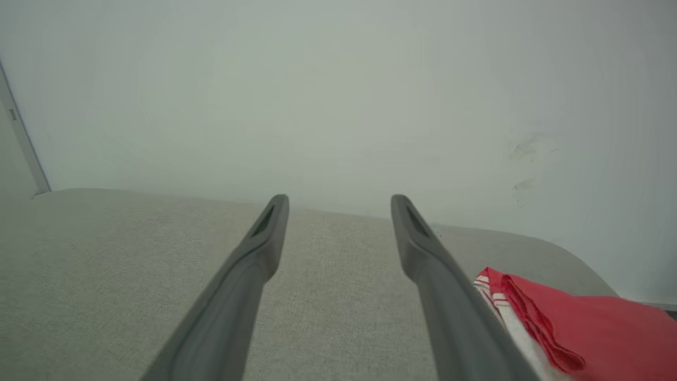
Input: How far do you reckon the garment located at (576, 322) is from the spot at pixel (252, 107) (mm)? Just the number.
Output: 683
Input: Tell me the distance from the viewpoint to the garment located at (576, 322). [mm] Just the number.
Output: 219
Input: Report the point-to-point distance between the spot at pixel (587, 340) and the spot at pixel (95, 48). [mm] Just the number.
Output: 1098
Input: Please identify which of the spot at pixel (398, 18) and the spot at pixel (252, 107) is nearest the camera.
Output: spot at pixel (398, 18)
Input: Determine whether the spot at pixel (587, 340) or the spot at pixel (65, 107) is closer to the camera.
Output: spot at pixel (587, 340)
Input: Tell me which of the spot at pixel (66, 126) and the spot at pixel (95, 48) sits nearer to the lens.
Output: spot at pixel (95, 48)
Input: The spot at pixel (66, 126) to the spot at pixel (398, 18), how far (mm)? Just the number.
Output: 1026
